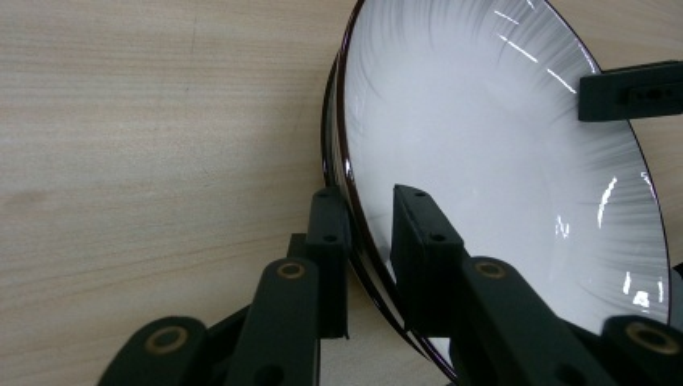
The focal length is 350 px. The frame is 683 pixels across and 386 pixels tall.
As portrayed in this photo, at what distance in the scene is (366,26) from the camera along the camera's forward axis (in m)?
0.12

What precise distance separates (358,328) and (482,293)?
0.09 meters

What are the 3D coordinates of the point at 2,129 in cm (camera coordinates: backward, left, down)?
(-10.6, 10.3, -1.9)

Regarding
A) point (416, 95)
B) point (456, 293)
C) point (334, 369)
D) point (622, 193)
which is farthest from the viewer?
point (622, 193)

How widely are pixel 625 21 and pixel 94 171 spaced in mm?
422

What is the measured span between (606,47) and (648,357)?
1.075ft

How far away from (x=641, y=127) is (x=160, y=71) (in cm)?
36.0

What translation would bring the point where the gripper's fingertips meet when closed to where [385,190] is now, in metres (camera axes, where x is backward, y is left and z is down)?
(-0.023, -0.008, -0.009)

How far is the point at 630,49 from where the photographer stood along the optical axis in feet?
1.02

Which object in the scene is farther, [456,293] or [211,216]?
[211,216]

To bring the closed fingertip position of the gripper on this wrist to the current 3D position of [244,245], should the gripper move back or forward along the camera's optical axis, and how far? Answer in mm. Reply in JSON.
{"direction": "forward", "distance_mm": 18}

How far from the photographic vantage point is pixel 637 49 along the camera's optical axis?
31.6 cm

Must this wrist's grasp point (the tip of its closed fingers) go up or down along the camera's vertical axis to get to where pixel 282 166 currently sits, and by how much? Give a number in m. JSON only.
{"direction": "up", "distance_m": 0.018}

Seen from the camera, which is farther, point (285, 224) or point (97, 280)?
point (285, 224)

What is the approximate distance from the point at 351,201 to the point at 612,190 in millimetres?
172

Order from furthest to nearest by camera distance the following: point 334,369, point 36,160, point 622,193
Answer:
point 622,193 > point 334,369 > point 36,160

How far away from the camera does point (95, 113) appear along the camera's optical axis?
0.384 ft

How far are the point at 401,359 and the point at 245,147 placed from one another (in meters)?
0.11

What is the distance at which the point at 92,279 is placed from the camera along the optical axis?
0.11 meters

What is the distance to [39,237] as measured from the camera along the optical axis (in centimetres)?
10.5

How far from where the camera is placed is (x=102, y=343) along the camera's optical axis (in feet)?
0.35

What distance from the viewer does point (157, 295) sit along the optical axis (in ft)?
0.38

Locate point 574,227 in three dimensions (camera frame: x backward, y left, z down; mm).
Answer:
(-187, -125, 18)

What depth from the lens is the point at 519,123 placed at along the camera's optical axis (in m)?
0.19

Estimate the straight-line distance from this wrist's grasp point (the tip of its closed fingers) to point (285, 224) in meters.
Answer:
0.04

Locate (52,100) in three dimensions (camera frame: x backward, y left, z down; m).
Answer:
(-0.112, 0.094, -0.030)

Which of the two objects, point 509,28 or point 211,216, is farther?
point 509,28
